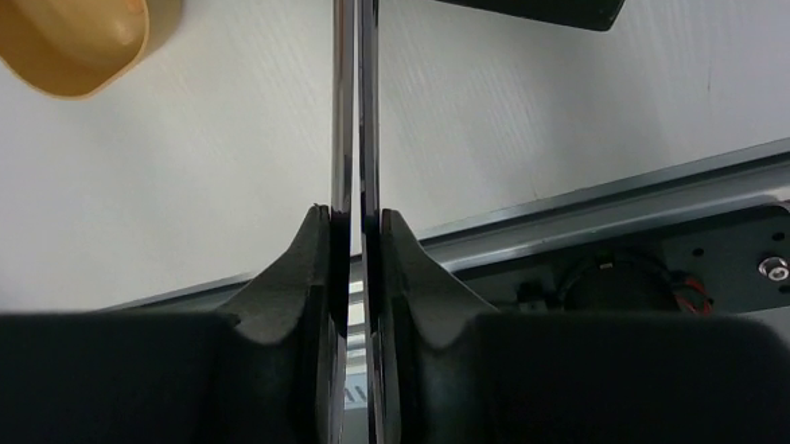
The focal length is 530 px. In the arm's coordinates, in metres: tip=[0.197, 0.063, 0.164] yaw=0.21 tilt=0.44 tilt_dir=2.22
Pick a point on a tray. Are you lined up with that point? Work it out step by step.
Tray: at (70, 37)
Where the gripper would land: (418, 56)
Error right in the picture ≈ -0.205 m
Error up in the picture ≈ 0.006 m
Picture right, in the arm's axes = (cos(yaw), sin(yaw)) = (cos(0.21), sin(0.21)) = (0.978, 0.208)
Picture up, in the arm's axes = (-sin(yaw), cos(yaw)) = (-0.208, 0.978)
Move = error right * picture right + error up * picture up = -0.205 * (0.978, 0.208) + 0.006 * (-0.208, 0.978) = (-0.202, -0.037) m
Target = tip + move = (0.197, 0.063) + (-0.202, -0.037) = (-0.005, 0.026) m
Length of the move = sqrt((-0.202)^2 + (-0.037)^2) = 0.205 m
Lined up (within 0.02 m)? 0.205 >= 0.02, so no
